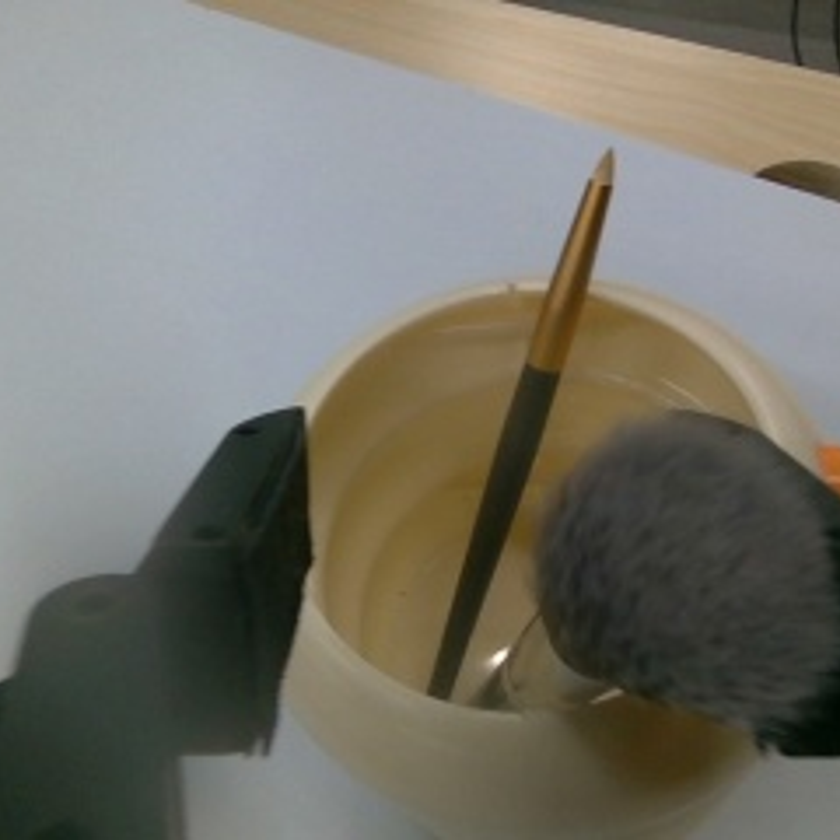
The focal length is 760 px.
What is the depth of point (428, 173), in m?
0.328
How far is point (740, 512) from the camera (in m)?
0.078
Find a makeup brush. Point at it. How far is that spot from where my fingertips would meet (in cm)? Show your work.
Where the fingertips would meet: pixel (478, 462), depth ≈ 11.2 cm
Makeup brush: pixel (691, 603), depth ≈ 7.6 cm
Ahead = object depth - fingertip depth = 7.6 - 11.2 = -3.6 cm
Right of the fingertips ≈ 1.9 cm
Down from the fingertips ≈ 1.2 cm
Straight-line distance = sqrt(ahead^2 + right^2 + down^2) = sqrt((-3.6)^2 + 1.9^2 + 1.2^2) = 4.2 cm
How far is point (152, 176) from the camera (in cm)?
36.4
